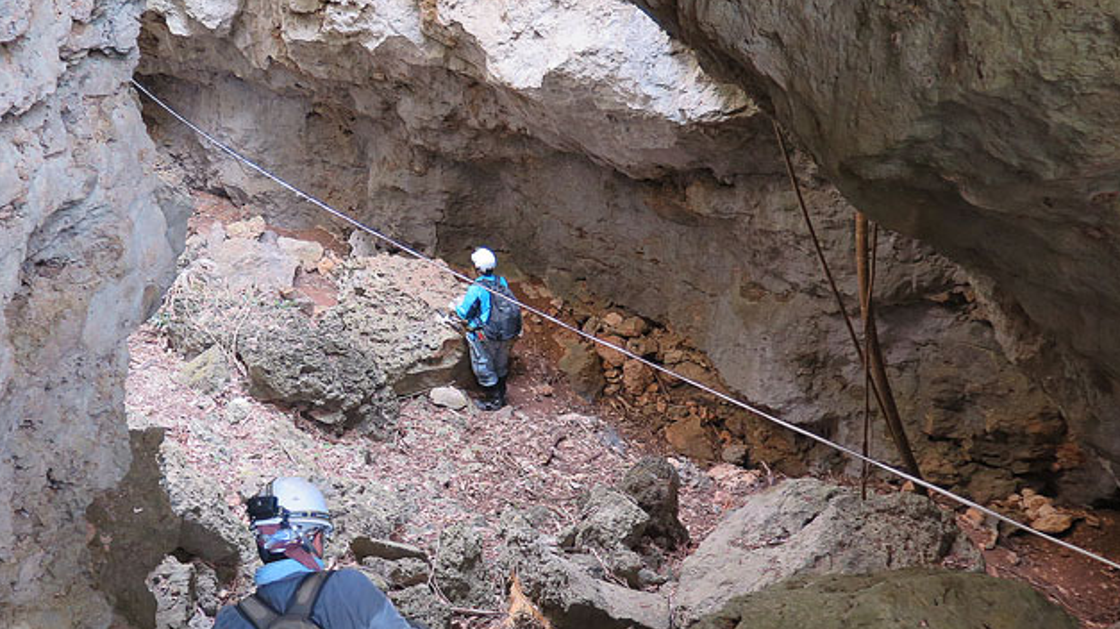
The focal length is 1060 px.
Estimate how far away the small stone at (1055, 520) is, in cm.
648.0
